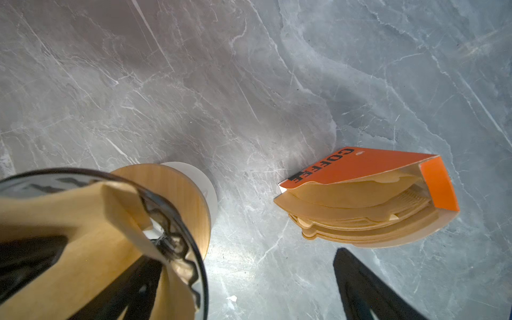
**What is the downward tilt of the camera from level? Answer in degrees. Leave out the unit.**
81

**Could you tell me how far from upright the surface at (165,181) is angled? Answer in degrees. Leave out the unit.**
88

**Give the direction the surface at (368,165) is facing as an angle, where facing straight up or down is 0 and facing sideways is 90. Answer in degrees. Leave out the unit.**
87

